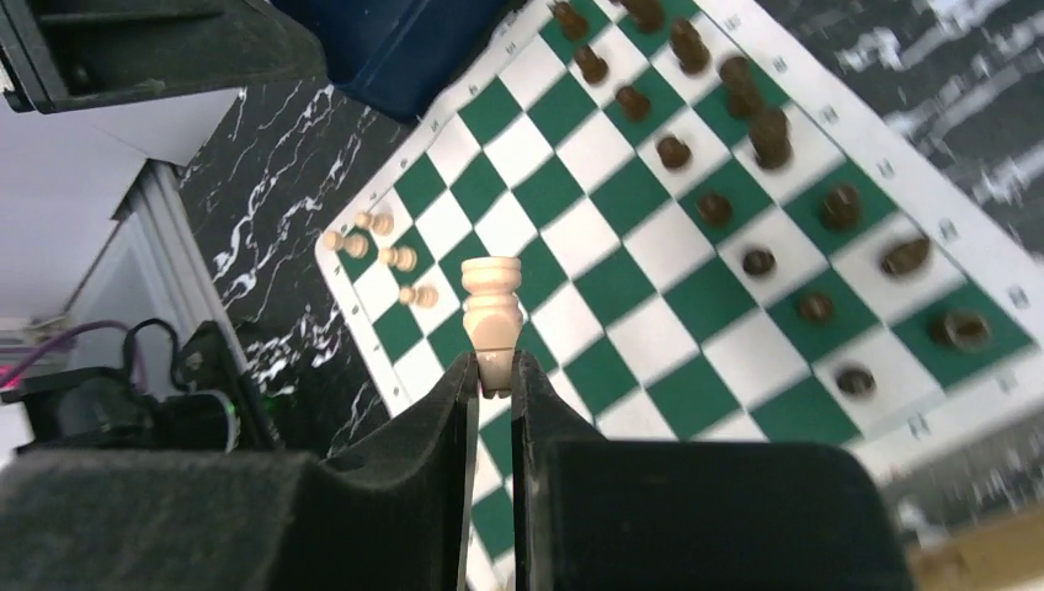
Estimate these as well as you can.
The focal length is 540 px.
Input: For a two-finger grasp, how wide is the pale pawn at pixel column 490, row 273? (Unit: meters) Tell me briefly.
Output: Something like 0.015 m.
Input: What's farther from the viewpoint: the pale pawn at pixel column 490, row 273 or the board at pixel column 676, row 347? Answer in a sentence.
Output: The board, it's more distant.
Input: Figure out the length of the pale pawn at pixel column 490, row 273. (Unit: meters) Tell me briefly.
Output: Around 0.038 m, longest side.
